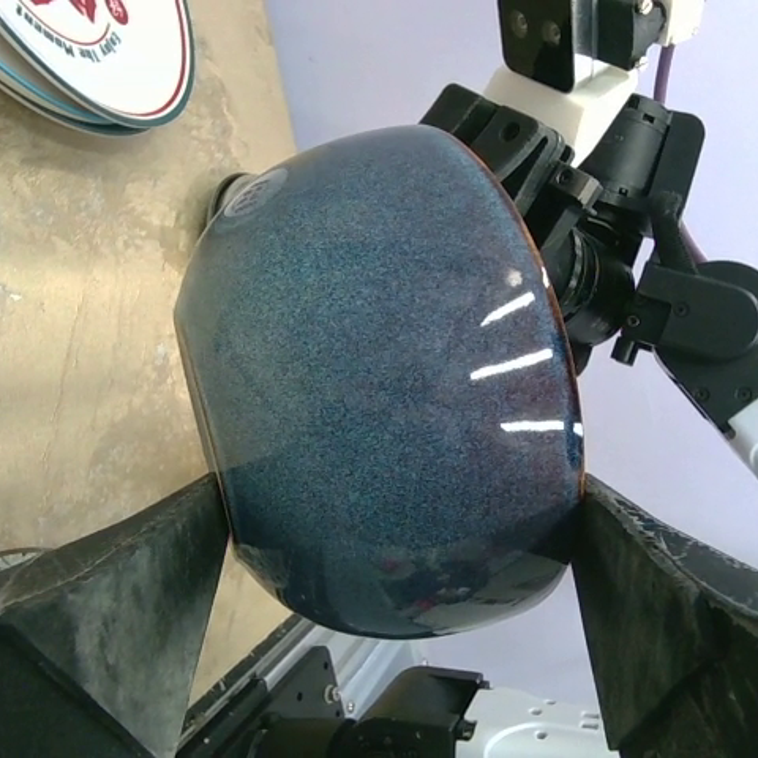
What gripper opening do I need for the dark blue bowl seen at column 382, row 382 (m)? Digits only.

0.076

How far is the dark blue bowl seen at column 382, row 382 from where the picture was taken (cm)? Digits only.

11.0

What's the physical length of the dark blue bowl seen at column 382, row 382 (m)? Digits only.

0.108

